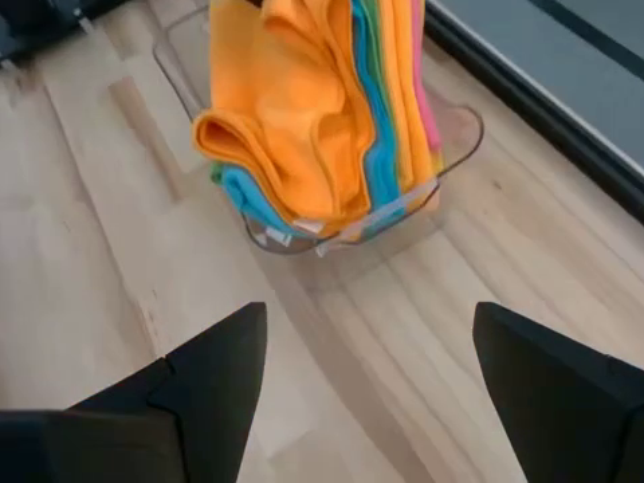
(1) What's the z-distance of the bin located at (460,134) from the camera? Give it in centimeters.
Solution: about 41.7 cm
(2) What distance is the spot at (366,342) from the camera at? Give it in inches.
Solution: about 13.6 in
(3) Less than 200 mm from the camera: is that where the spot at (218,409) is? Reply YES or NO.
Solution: YES
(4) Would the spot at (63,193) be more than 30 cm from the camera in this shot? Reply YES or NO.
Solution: YES
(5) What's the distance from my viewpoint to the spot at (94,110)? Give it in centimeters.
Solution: about 51.5 cm
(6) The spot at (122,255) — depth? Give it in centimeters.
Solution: about 42.0 cm
